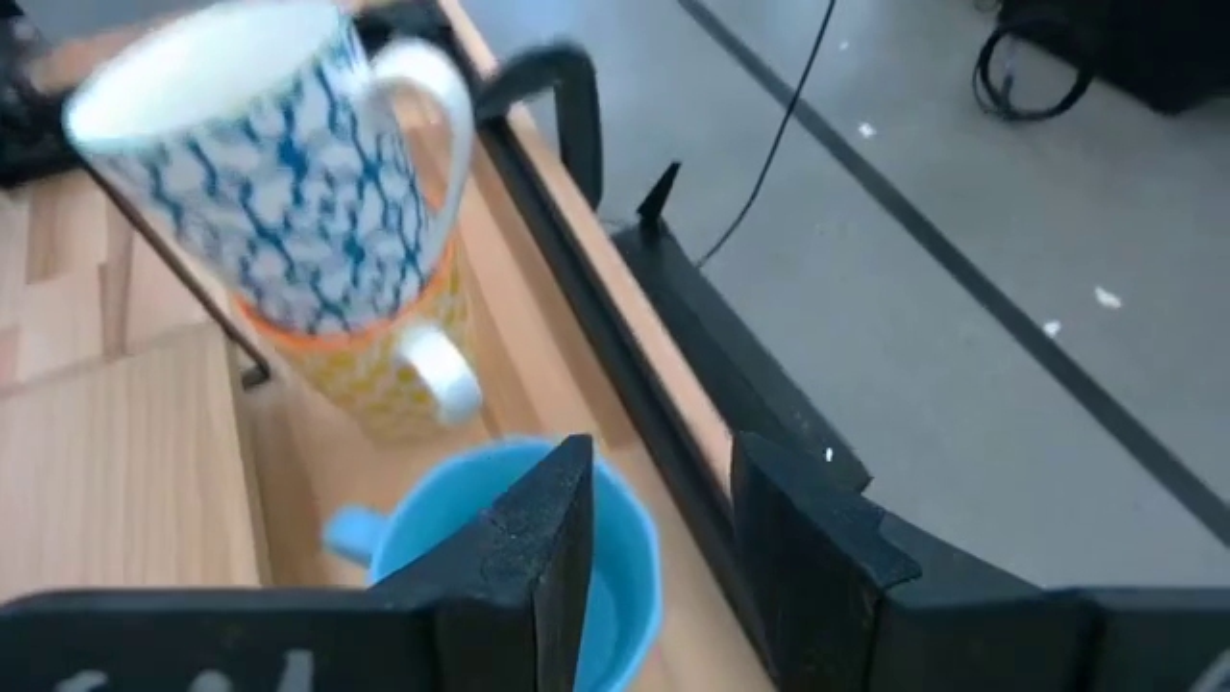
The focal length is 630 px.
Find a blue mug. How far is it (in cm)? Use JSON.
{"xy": [373, 539], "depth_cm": 21.0}
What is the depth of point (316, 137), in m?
0.18
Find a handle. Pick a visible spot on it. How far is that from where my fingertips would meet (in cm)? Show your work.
Where the fingertips would meet: pixel (669, 454), depth ≈ 10.9 cm
Handle: pixel (429, 352), depth ≈ 23.4 cm
Ahead = object depth - fingertip depth = 23.4 - 10.9 = 12.5 cm
Right of the fingertips ≈ -7.8 cm
Down from the fingertips ≈ -1.7 cm
Straight-line distance = √(ahead² + right² + down²) = √(12.5² + (-7.8)² + (-1.7)²) = 14.8 cm
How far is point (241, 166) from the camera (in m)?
0.17
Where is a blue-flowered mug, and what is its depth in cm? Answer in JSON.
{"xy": [233, 122], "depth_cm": 16.5}
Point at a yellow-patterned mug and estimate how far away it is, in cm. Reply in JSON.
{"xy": [391, 371], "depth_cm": 24.7}
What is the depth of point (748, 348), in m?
0.77
